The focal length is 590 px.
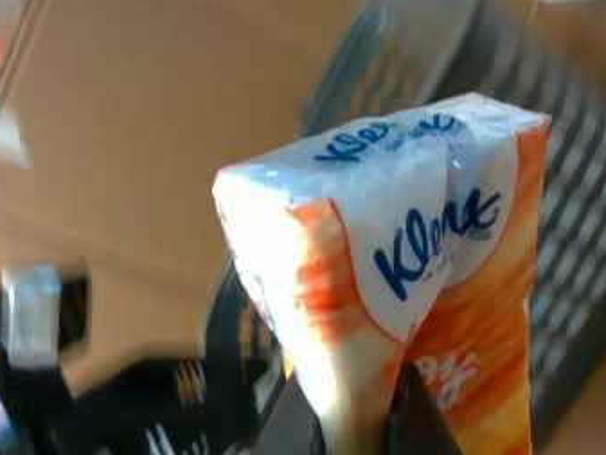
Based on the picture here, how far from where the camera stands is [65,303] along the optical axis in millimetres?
291

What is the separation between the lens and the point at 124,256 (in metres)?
0.825

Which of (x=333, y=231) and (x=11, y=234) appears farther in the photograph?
(x=11, y=234)

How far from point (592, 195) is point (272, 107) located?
1.567 feet

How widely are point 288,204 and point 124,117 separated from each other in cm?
75.1

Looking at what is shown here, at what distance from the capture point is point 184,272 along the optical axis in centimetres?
84.4

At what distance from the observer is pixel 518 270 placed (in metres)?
0.097

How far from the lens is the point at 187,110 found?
0.782m

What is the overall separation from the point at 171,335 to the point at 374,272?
832mm

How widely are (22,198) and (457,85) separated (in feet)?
2.073

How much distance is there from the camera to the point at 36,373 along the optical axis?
0.913 ft

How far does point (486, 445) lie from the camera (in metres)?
0.109

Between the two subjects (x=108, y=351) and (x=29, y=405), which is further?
(x=108, y=351)

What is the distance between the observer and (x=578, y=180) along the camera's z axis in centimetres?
41.8

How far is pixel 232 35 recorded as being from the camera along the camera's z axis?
30.06 inches

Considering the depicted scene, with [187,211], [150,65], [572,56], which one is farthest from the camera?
[187,211]

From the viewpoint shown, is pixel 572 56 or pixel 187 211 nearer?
pixel 572 56

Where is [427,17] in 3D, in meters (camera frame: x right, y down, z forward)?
(0.112, -0.189, 0.509)

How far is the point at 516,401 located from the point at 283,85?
72.5 cm

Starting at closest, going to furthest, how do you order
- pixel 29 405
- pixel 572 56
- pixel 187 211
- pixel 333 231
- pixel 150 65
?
pixel 333 231, pixel 29 405, pixel 572 56, pixel 150 65, pixel 187 211

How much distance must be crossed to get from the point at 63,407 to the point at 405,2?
43.9 centimetres

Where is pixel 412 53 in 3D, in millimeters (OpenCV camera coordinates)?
(111, -176, 575)

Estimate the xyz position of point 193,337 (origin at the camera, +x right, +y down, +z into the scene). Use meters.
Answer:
(-0.158, 0.159, 0.873)
